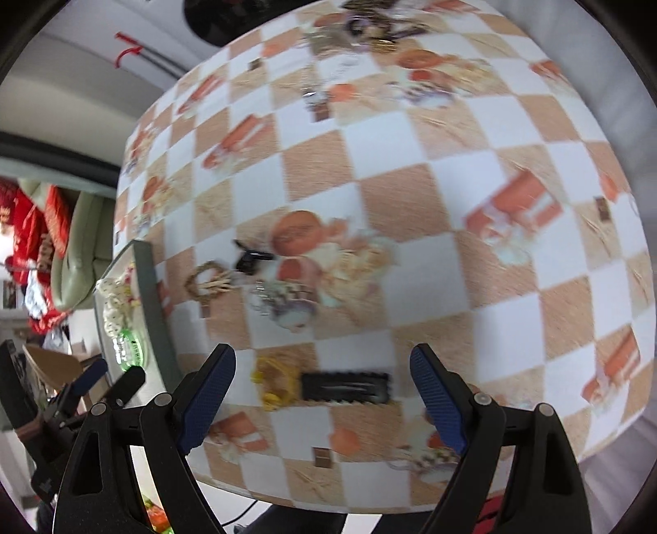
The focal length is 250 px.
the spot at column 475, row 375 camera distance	16.8 centimetres
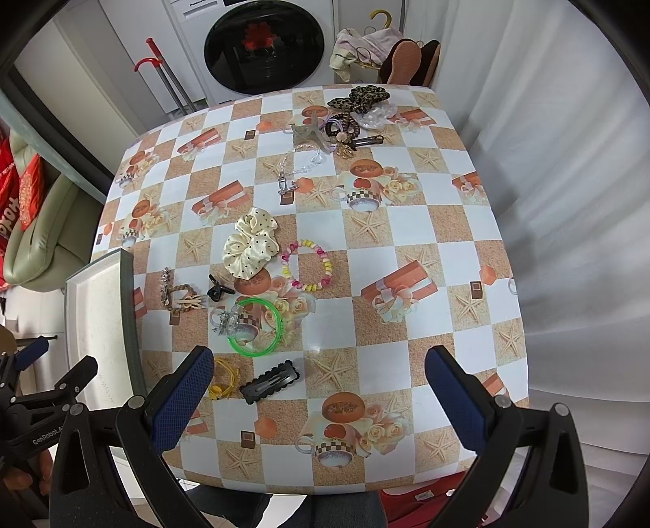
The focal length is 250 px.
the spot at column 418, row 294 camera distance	31.5 centimetres
